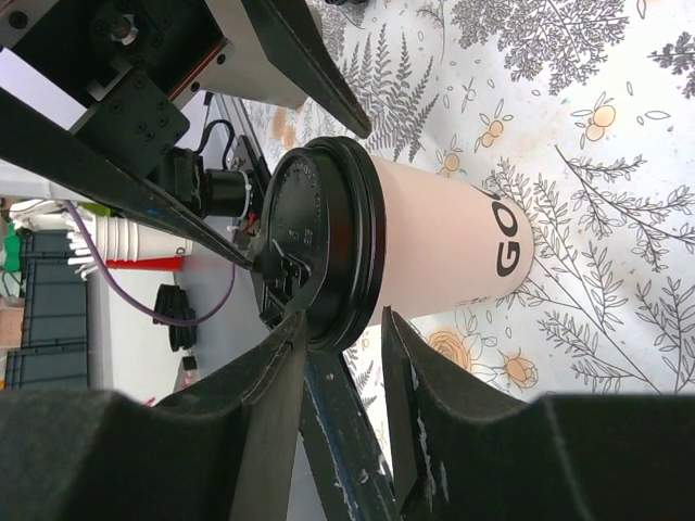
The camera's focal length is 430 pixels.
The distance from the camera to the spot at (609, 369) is 19.2cm.
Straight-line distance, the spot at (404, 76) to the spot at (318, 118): 13.2cm.
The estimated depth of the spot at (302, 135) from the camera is 45.6cm.
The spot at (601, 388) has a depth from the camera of 19.6cm.
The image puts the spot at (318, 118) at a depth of 42.5cm.
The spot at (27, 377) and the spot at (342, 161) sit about 249.6cm from each other.
